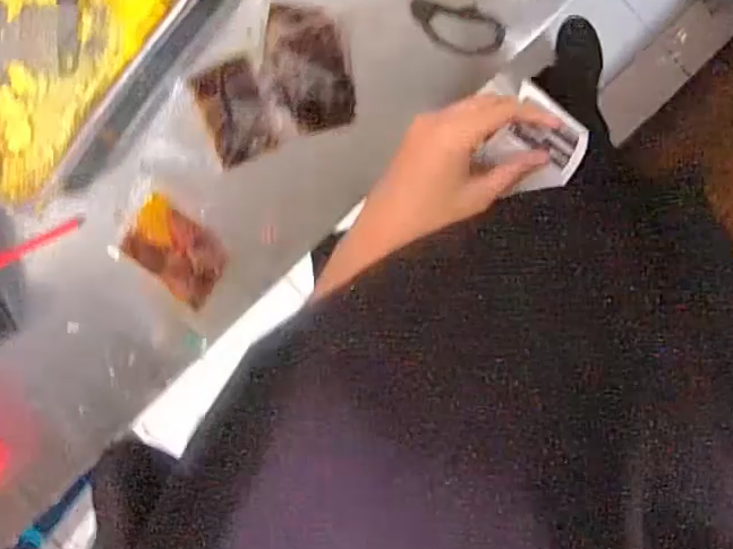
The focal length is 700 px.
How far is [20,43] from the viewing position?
0.532m

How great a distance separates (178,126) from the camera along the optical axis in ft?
1.768

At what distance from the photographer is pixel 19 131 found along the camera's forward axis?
54.3 cm

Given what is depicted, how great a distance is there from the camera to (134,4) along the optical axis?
18.05 inches

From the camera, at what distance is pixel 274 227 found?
0.563 metres
